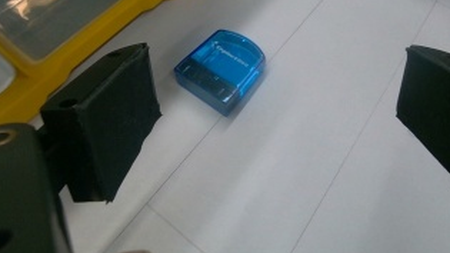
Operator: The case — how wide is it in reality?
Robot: roughly 61 mm
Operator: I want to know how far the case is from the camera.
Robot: roughly 232 mm
